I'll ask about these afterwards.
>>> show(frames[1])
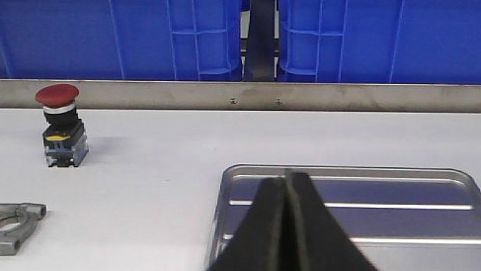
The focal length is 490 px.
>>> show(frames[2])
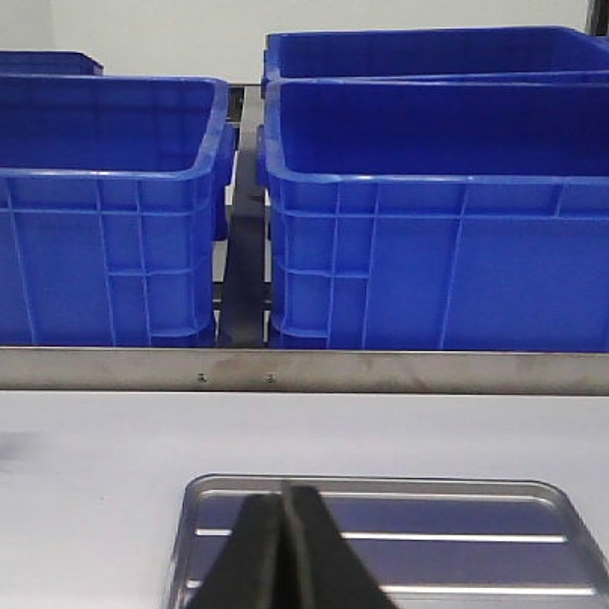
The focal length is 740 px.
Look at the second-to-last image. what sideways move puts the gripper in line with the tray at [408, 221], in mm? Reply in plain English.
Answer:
Something like 107mm to the right.
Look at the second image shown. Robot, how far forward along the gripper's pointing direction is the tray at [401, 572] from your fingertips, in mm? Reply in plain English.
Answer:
Close to 239mm.
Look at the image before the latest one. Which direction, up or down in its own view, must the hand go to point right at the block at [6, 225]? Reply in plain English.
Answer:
Move the hand down.
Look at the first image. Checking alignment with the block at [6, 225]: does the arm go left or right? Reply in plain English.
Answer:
Left, I think.
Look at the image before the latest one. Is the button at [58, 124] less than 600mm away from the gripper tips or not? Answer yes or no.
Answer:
Yes.
